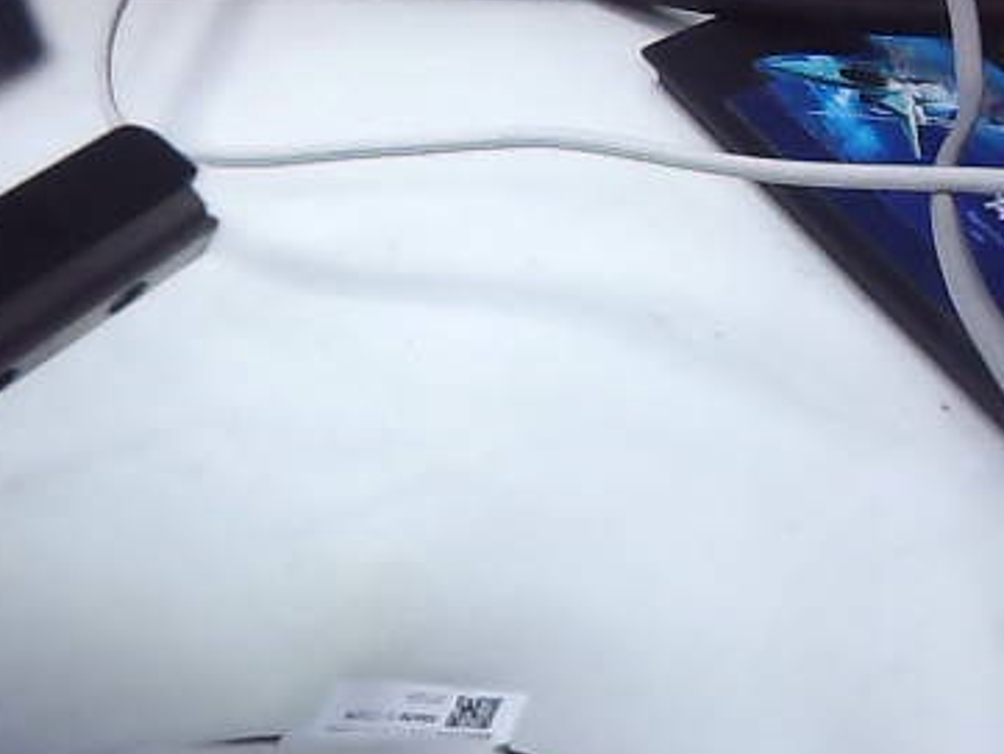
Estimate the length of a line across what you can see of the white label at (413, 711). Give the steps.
Physical span: about 3.3 cm
Edge pixels: (325, 708), (519, 716)
Span in the image = sqrt((519 - 325)^2 + (716 - 708)^2) = 194 px
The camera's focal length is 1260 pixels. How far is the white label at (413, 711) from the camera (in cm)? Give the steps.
Distance from the camera = focal length * physical span / span in the image = 1260 * 3.3 / 194 = 21.4 cm
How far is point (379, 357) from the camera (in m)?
0.268
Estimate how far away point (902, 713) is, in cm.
20.5
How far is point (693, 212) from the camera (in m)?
0.286
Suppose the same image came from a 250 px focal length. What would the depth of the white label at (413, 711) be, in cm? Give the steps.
Distance from the camera = focal length * physical span / span in the image = 250 * 3.3 / 194 = 4.3 cm
